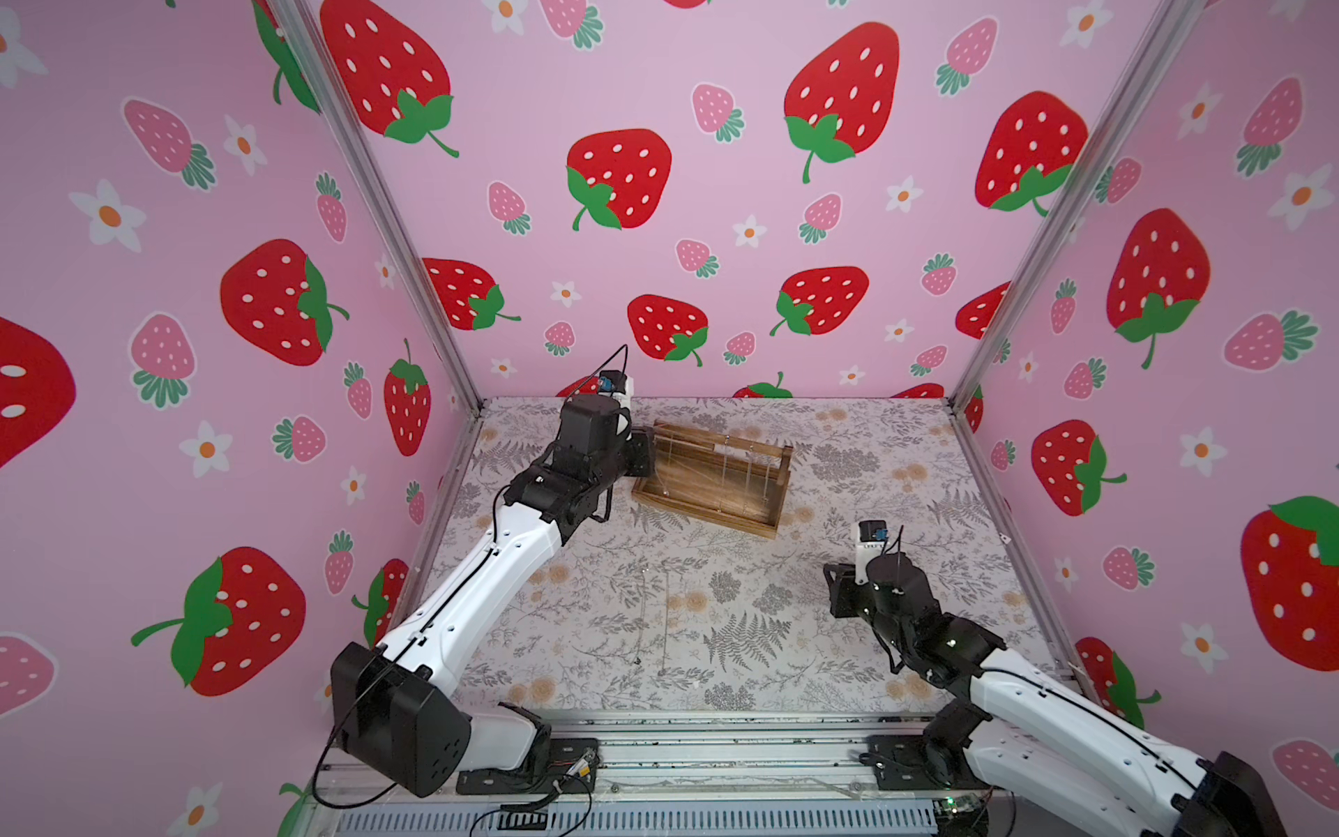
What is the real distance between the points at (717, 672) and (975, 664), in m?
0.413
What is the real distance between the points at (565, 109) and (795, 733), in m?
1.047
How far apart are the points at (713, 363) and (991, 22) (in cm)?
73.1
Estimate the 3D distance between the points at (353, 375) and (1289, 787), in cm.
135.7
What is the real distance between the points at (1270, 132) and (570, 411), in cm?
87.4
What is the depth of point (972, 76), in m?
0.771
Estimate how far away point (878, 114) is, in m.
0.808
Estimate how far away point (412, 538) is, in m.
1.019
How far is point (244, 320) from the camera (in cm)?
63.4
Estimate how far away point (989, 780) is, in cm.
61.5
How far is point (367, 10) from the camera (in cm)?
70.6
